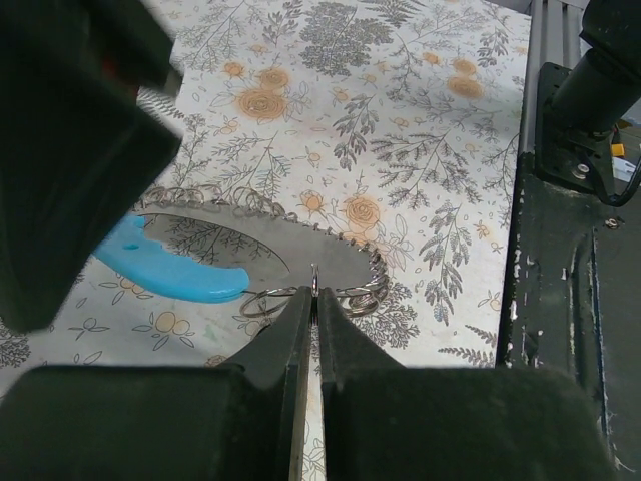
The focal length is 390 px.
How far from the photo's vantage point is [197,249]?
10.16 inches

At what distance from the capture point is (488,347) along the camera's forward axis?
0.822 feet

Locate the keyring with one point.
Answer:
(332, 232)

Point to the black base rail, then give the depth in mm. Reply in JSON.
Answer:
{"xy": [572, 252], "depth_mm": 304}

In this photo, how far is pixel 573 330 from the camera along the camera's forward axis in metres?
0.267

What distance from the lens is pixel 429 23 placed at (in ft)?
1.576

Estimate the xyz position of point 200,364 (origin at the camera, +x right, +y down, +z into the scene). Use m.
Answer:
(-0.069, 0.066, 0.218)

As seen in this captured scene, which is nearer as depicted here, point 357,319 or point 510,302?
point 357,319

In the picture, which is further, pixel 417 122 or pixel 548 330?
pixel 417 122

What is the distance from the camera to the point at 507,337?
0.840ft

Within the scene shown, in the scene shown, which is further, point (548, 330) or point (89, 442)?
point (548, 330)

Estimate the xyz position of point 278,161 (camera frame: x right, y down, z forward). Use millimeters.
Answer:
(-35, -67, 312)

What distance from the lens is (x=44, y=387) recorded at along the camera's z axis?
33 mm

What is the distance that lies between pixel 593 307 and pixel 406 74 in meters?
0.281

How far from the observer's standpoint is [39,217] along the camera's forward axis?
0.105 m

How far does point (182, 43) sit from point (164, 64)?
0.321 meters

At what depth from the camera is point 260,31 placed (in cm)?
41.2

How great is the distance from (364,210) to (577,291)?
16.8 cm

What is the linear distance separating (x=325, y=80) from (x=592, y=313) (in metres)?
0.303
